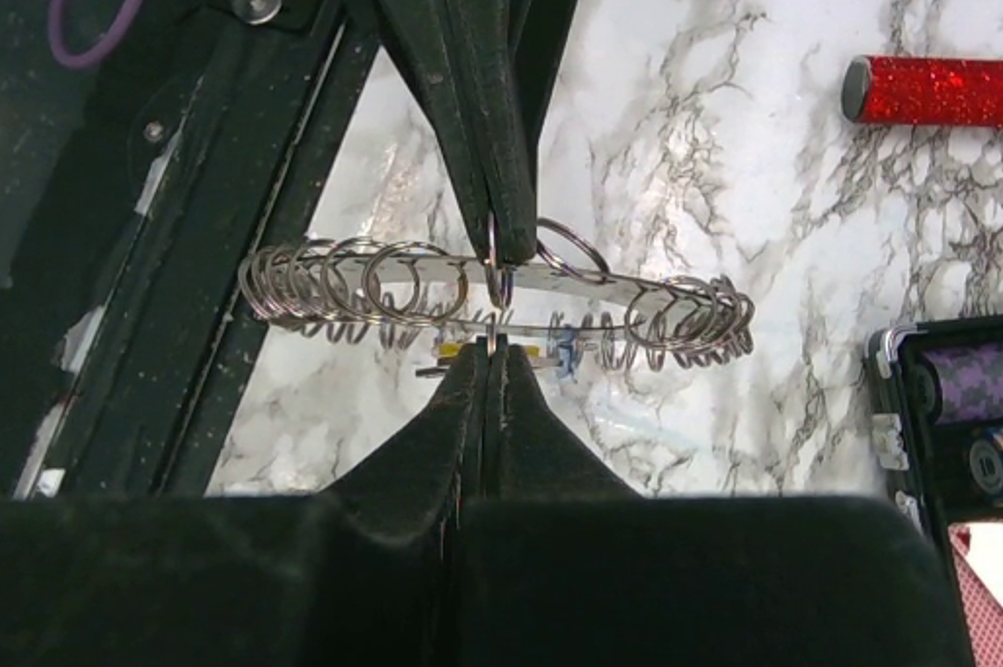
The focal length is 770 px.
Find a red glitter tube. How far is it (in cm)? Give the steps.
Position in the image: (1000, 94)
Endpoints: (992, 127), (994, 60)
Span in the image = √((994 - 992)² + (127 - 60)²) = 67 px
Physical span ≈ 3.8 cm
Distance = focal length · physical span / span in the image = 770 · 3.8 / 67 = 43.7 cm
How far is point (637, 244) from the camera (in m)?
0.447
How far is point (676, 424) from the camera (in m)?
0.426
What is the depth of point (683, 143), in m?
0.460
